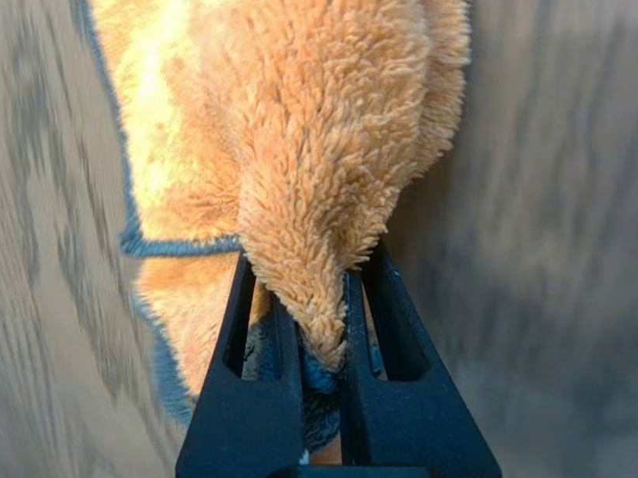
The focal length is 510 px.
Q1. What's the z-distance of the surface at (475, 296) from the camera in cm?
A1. About 13.6 cm.

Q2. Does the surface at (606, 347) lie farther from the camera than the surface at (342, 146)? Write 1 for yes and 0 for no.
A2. 1

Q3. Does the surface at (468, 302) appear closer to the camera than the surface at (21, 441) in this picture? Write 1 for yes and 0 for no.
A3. 1

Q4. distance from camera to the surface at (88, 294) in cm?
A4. About 19.2 cm.

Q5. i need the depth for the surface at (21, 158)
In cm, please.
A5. About 16.9 cm.

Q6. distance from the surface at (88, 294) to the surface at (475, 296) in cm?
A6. About 14.4 cm.

